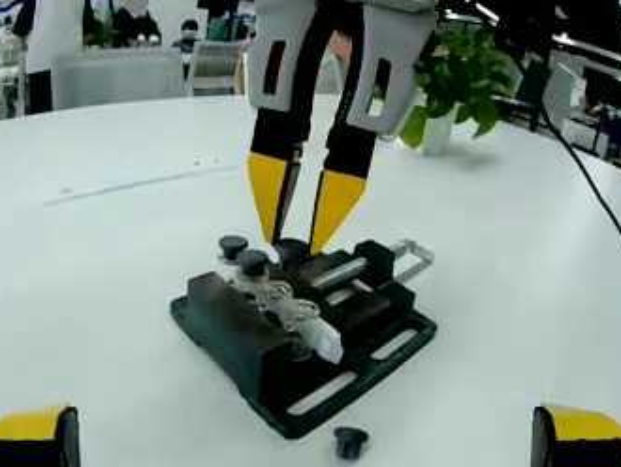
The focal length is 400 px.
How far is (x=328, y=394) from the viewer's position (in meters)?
0.222

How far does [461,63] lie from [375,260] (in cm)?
57.2

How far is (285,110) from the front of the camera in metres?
0.181

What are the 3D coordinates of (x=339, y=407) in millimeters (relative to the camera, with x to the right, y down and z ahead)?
(17, 99, 211)

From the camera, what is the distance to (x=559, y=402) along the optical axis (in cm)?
22.5

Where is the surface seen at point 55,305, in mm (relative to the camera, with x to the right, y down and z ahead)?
(-191, 54, 251)

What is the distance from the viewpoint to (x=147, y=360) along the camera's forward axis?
0.739ft

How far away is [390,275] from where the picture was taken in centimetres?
29.9

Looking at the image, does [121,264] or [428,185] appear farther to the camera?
[428,185]

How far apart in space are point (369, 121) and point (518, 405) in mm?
206

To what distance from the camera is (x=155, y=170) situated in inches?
20.68

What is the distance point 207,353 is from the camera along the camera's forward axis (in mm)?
240

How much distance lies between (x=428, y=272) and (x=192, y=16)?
17.382 feet

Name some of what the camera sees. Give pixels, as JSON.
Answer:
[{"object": "vise", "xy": [339, 370]}]

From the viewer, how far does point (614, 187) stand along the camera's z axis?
3.099 ft

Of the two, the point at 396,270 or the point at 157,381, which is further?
the point at 396,270

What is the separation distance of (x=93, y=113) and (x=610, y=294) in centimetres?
107.3

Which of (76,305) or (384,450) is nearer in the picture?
(384,450)
